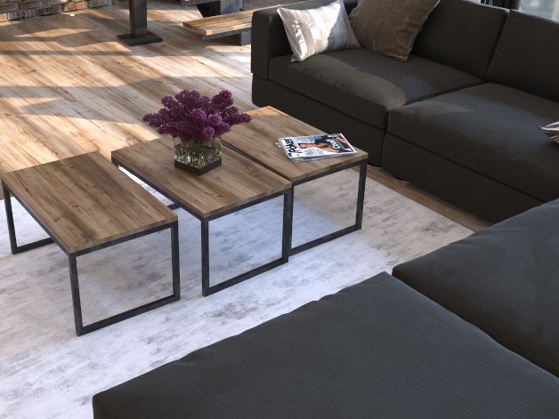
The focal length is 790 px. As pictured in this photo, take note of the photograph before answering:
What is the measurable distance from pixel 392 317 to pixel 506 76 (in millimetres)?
2120

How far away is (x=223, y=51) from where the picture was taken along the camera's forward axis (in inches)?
219

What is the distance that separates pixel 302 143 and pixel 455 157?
69cm

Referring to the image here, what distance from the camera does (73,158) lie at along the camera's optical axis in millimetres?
3066

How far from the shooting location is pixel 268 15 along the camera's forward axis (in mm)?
4209

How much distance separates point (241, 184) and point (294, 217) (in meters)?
0.57

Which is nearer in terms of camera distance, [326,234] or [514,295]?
[514,295]

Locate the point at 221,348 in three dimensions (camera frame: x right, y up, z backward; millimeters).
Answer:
(-153, -362, -2065)

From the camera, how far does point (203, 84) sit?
4.92m

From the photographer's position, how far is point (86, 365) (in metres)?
2.51

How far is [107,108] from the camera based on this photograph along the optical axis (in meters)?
4.53

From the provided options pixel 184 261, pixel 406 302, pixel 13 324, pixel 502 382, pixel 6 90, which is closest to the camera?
pixel 502 382

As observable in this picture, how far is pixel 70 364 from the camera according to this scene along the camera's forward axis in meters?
2.51

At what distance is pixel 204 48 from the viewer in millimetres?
5607

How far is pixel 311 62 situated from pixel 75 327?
6.83 ft

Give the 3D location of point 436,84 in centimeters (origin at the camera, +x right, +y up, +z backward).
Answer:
(78, 62, -395)

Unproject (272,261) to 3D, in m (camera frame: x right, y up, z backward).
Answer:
(-0.03, -0.20, -3.11)

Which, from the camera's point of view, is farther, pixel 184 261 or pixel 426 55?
pixel 426 55

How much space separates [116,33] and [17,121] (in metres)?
1.82

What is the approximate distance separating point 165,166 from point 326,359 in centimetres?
128

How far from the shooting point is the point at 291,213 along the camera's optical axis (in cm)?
305

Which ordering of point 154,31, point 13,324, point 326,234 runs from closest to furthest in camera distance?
point 13,324 < point 326,234 < point 154,31

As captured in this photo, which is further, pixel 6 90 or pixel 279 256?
pixel 6 90
